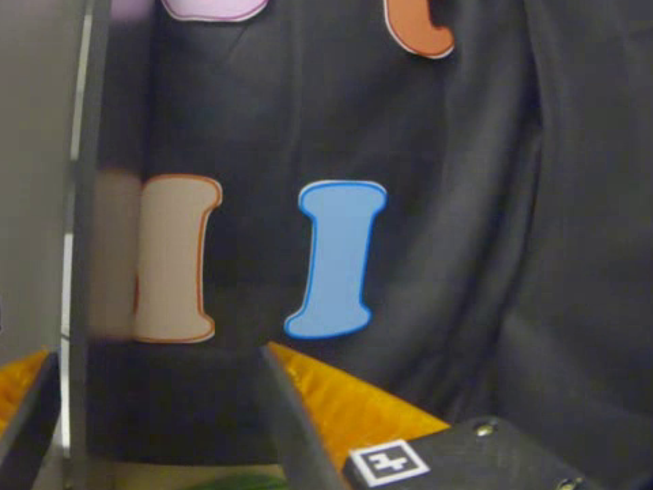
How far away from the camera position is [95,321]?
1.097 ft

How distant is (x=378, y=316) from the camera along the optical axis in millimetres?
815

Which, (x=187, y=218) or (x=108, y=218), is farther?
(x=187, y=218)

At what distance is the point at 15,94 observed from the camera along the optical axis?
0.175 m

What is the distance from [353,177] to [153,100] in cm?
36.5

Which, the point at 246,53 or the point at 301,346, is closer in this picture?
the point at 246,53

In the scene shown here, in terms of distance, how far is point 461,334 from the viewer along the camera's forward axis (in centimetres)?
87.6

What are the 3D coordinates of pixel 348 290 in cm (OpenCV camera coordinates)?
(4.4, 9.2, 78.9)

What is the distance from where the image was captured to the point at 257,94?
0.662m

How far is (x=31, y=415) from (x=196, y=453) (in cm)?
82.5

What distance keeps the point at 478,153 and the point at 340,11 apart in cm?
39.6

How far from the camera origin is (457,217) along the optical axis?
82.3cm

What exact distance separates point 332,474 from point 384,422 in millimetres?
26

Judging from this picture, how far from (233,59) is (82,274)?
503mm

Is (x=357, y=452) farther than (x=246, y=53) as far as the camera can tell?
No

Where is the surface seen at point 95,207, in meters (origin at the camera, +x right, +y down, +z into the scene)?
(-0.177, -0.030, 0.302)

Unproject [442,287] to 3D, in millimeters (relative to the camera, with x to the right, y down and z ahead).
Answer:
(233, 98, 838)

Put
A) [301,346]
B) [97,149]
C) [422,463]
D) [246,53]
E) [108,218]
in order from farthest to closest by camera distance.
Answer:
[301,346] > [246,53] > [108,218] > [97,149] > [422,463]

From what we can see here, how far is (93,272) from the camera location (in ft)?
1.030

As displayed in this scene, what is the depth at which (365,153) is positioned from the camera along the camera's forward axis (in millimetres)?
745

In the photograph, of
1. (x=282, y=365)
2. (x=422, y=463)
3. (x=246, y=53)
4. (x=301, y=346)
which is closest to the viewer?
(x=422, y=463)

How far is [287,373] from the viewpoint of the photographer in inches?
5.40

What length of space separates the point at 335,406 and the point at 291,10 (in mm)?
734
